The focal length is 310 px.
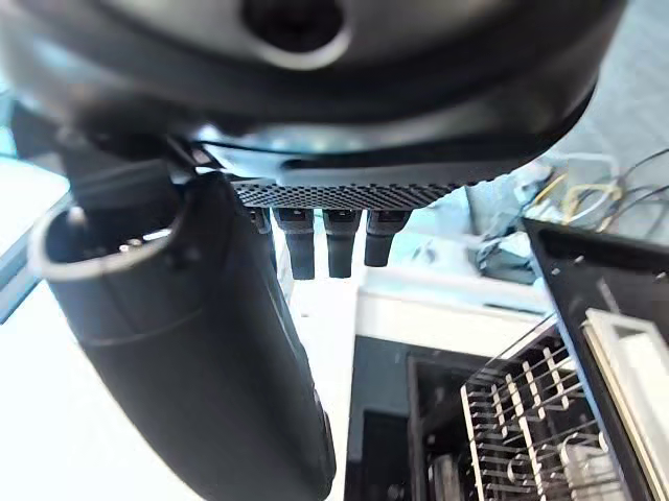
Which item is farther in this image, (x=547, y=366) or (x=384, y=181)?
(x=547, y=366)

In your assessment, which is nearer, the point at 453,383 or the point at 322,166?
the point at 322,166

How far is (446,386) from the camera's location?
55.7 centimetres

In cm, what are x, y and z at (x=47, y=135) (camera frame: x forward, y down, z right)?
(4.6, -1.9, -4.2)

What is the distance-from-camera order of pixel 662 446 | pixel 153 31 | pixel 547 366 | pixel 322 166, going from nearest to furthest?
pixel 153 31
pixel 322 166
pixel 662 446
pixel 547 366

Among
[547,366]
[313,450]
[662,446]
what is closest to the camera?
[313,450]

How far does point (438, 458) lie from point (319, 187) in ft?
1.772

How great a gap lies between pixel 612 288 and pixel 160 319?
40.9 centimetres

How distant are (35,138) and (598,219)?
4.477 feet

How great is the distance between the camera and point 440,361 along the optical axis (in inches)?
23.12

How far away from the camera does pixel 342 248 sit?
0.525ft

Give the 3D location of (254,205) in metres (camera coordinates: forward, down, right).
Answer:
(0.104, -0.019, -0.026)

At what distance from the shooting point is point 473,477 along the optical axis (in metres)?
0.473

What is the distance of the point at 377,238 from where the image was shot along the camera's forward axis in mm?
152

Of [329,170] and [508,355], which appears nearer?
[329,170]

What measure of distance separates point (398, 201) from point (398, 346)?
53.3cm

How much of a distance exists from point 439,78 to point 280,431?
0.247ft

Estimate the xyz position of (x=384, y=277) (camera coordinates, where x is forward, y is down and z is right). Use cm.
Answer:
(69.8, 3.5, 11.1)

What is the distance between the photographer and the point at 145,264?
49 millimetres

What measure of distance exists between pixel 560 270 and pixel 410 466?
0.343 m

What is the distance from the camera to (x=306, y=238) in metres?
0.151

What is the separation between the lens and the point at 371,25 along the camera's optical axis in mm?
38

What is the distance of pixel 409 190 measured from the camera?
0.082m
